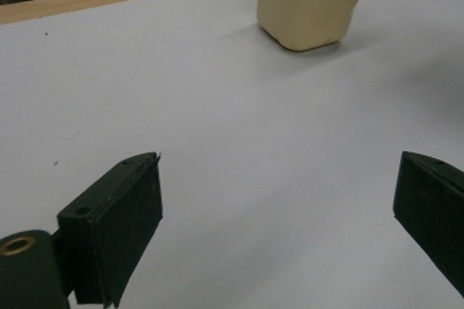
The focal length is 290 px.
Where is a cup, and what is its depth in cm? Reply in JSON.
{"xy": [306, 16], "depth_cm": 26.2}
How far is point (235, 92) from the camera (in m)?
0.252
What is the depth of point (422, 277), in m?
0.160
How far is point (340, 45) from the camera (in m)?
0.313
